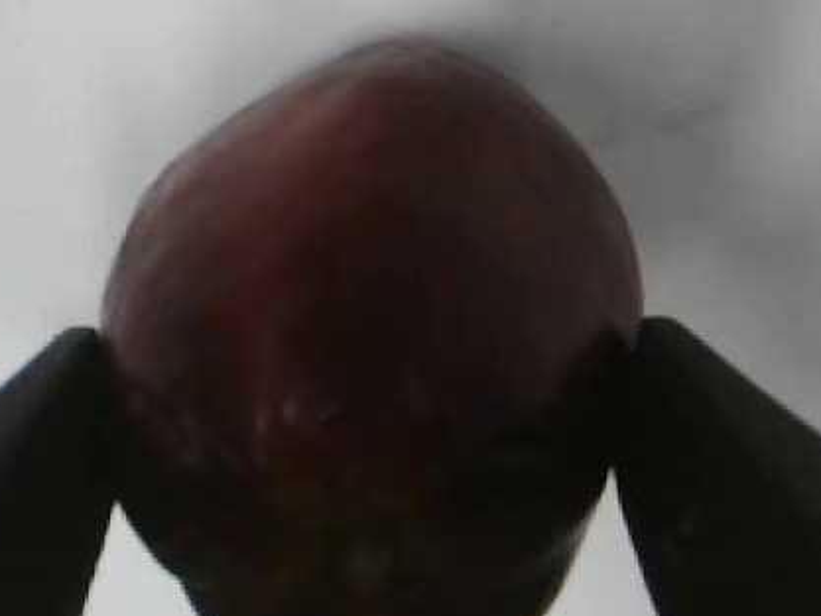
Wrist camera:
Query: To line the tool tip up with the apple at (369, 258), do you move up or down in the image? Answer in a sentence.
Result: The gripper should go up.
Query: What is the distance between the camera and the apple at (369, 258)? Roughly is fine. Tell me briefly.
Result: 10 cm from the camera.
